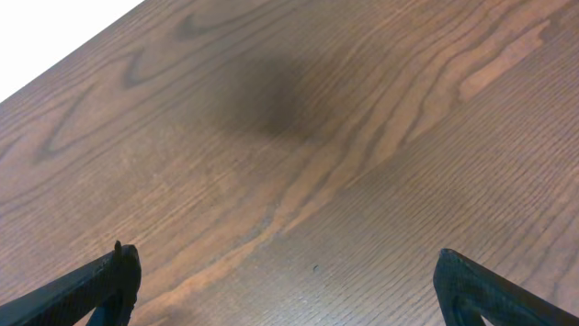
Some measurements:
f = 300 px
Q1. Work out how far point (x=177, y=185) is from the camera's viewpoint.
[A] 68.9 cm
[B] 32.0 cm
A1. B

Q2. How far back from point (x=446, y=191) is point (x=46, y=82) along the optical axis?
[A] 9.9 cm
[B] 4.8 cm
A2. A

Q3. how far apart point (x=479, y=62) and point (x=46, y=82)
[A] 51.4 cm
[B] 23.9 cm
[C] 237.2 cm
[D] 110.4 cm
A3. A

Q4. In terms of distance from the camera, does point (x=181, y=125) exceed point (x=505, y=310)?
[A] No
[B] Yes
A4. B

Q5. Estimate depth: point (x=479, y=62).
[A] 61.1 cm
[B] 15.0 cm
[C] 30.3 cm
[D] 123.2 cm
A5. C

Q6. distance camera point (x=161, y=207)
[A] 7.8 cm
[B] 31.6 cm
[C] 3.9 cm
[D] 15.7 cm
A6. B

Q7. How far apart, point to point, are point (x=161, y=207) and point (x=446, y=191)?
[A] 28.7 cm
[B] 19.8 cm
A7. A

